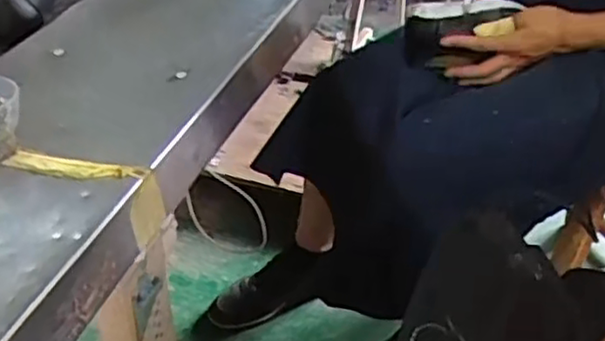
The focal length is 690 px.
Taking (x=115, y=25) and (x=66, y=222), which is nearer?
(x=66, y=222)

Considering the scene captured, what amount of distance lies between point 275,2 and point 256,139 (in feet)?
2.618

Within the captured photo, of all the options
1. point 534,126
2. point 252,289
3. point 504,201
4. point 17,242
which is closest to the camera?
point 17,242

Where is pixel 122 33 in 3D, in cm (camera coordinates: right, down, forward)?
(-18.4, -14.0, 71.6)

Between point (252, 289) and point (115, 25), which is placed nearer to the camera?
point (115, 25)

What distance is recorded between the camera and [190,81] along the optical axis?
65.6 cm

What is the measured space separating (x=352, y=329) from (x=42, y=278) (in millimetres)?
894

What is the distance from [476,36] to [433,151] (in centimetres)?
20.1

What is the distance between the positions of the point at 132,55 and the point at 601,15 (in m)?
0.617

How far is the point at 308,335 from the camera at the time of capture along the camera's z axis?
126.5 centimetres

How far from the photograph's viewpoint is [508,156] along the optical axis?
88.9cm

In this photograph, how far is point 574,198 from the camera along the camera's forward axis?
976 millimetres

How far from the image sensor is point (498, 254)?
0.674 meters

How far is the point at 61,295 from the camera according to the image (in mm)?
435

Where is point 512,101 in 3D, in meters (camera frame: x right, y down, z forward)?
(0.275, -0.090, 0.906)

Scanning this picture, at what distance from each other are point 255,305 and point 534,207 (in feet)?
1.854

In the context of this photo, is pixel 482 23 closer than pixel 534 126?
No

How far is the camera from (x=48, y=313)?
1.397 ft

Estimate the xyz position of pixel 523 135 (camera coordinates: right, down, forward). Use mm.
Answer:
(277, -44, 864)

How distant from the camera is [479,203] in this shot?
960mm

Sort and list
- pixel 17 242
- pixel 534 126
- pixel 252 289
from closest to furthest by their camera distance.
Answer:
1. pixel 17 242
2. pixel 534 126
3. pixel 252 289

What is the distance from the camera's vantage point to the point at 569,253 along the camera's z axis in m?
1.163

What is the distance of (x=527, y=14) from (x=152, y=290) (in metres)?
0.605
